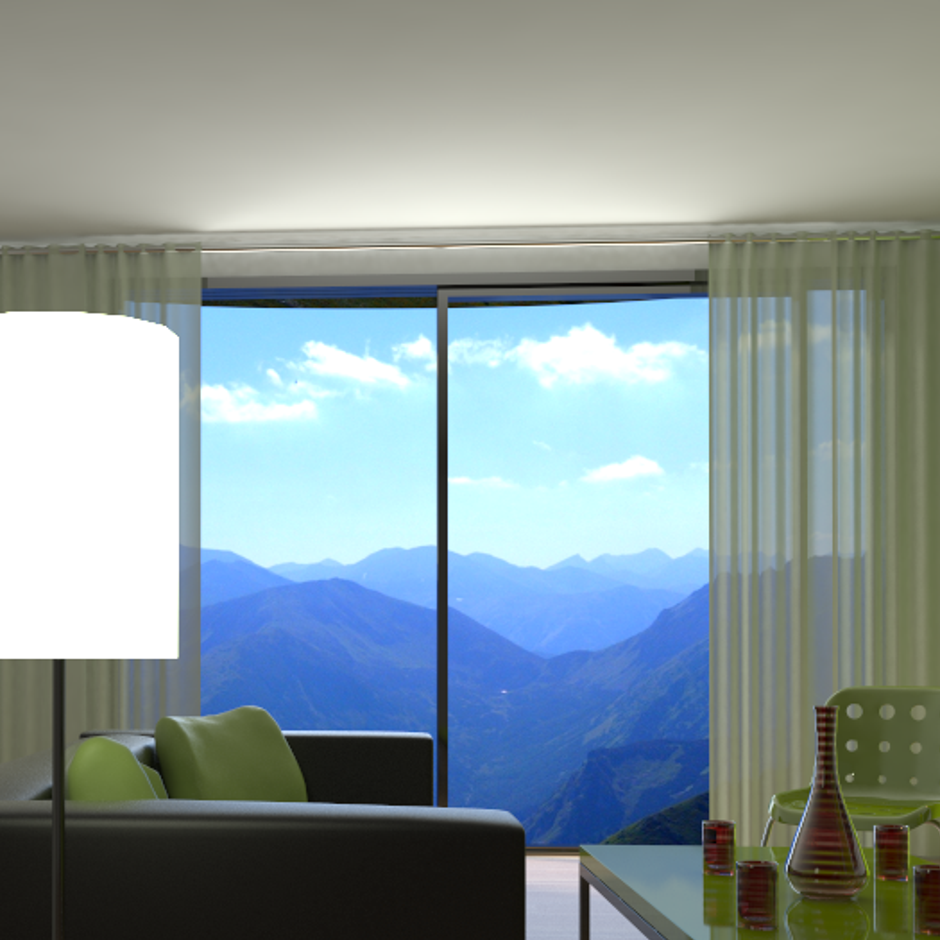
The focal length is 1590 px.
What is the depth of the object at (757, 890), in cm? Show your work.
Edges: (757, 859), (757, 931)
Actual size ≈ 13.3 cm
Size in pixels = 931 - 859 = 72 px
Depth = focal length × actual size / size in pixels = 1590 × 13.3 / 72 = 293.7 cm
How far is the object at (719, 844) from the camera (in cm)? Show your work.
Edges: (719, 819), (719, 876)
Actual size ≈ 13.0 cm
Size in pixels = 876 - 819 = 57 px
Depth = focal length × actual size / size in pixels = 1590 × 13.0 / 57 = 362.6 cm
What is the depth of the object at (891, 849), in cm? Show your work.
Edges: (891, 824), (891, 881)
Actual size ≈ 12.8 cm
Size in pixels = 881 - 824 = 57 px
Depth = focal length × actual size / size in pixels = 1590 × 12.8 / 57 = 357.1 cm
